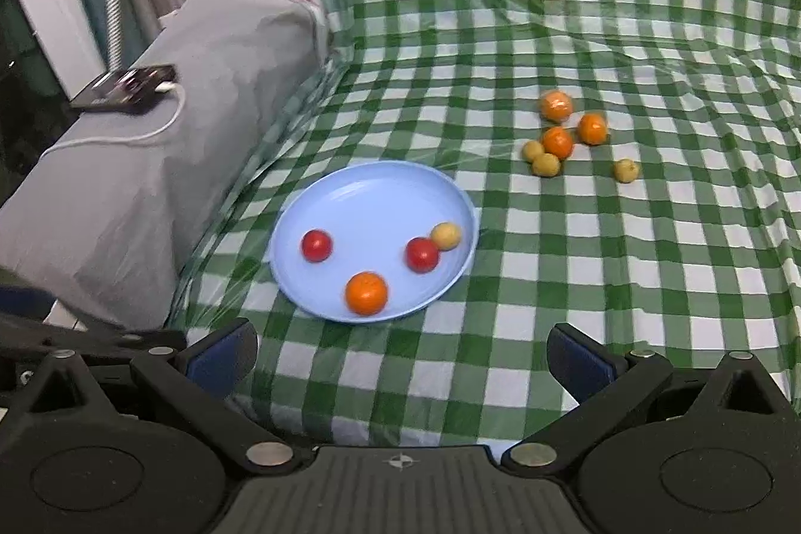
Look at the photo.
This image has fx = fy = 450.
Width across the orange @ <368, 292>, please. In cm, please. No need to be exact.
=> ~4 cm
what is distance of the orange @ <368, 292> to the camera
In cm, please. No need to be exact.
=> ~37 cm
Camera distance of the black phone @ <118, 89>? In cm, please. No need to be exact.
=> ~42 cm
